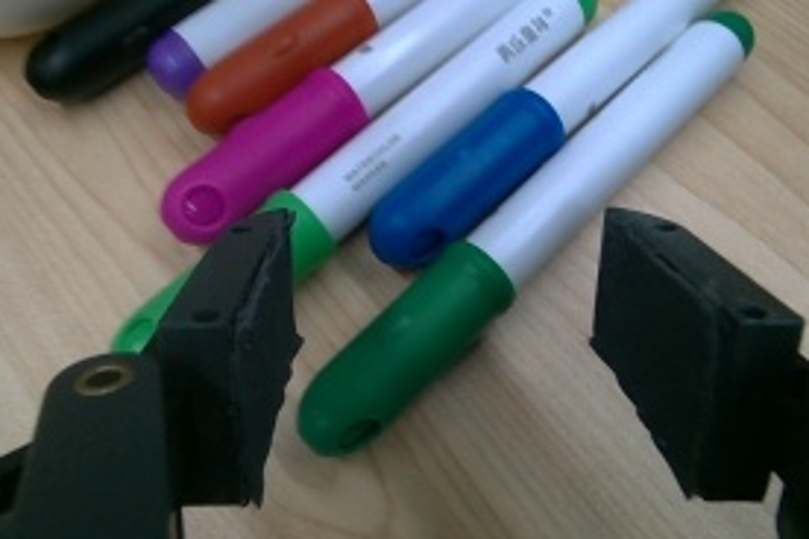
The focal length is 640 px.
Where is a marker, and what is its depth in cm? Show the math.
Pixel: (426, 332)
Endpoints: (501, 205), (550, 256)
Span in pixels = sqrt((550 - 501)**2 + (256 - 205)**2) = 71 px
Actual span ~ 1.4 cm
Depth = focal length * actual span / span in pixels = 640 * 1.4 / 71 = 12.6 cm
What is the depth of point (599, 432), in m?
0.125
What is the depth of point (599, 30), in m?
0.146
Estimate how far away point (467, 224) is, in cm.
12.9
